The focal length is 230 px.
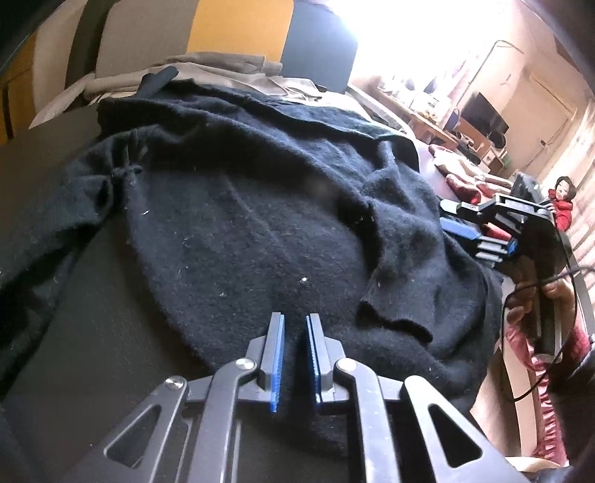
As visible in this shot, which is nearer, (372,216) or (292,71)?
(372,216)

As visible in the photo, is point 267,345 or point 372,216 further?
point 372,216

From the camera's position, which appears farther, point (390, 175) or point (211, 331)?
point (390, 175)

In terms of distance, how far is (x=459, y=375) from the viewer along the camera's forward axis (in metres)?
0.12

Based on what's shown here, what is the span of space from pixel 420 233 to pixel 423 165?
37.7 centimetres

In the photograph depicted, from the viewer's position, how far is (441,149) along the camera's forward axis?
528mm

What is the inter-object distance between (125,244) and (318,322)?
133 mm

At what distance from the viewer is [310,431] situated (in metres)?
0.09

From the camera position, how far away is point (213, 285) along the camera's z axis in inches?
4.93

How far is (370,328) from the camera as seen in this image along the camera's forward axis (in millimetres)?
130

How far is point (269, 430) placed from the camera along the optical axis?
3.60 inches

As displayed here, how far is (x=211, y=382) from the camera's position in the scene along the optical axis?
0.07 m

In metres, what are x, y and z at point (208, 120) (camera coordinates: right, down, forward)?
(-0.078, -0.130, 0.175)

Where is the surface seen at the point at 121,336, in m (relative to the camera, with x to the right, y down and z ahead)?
(-0.097, 0.044, 0.097)

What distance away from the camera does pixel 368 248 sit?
167 mm

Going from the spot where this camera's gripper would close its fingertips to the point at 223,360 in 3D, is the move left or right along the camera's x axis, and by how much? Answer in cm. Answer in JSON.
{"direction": "left", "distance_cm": 3.4}

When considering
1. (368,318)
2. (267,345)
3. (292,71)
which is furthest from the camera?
(292,71)

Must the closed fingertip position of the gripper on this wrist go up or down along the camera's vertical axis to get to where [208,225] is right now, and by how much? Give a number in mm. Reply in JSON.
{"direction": "up", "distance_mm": 58}

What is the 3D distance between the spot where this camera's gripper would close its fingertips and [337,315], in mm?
27

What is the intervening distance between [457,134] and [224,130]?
2072 mm

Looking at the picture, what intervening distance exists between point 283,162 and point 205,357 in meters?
0.16

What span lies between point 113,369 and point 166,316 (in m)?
0.05

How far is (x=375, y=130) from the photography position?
0.944ft

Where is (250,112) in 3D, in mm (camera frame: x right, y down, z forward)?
(-55, -191, 249)

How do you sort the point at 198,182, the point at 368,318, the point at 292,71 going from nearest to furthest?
the point at 368,318 → the point at 198,182 → the point at 292,71

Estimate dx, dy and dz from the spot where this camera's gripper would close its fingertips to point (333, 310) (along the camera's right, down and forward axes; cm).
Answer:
(2.4, -0.5, 0.1)

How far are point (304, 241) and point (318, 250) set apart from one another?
0.45 inches
